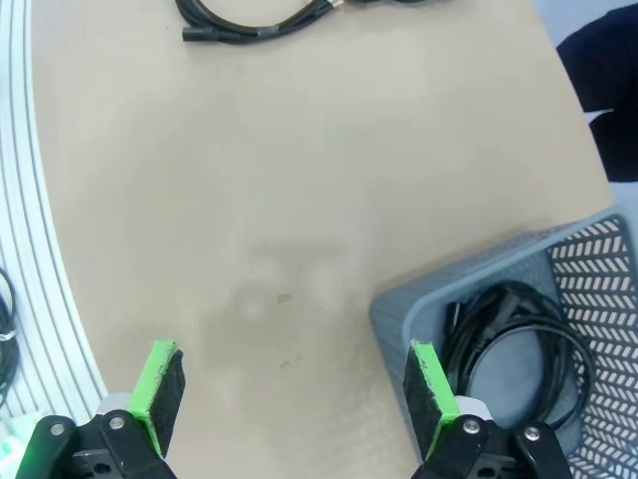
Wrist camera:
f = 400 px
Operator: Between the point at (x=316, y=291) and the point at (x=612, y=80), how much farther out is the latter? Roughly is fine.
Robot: ~26 centimeters
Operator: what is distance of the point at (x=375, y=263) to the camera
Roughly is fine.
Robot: ~36 centimeters
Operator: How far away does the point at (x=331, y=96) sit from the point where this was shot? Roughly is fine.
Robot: ~36 centimeters
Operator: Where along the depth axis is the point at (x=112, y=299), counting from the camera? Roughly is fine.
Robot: ~33 centimeters
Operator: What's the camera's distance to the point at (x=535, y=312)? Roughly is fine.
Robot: ~36 centimeters
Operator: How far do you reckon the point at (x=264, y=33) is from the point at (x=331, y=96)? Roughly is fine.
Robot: ~9 centimeters
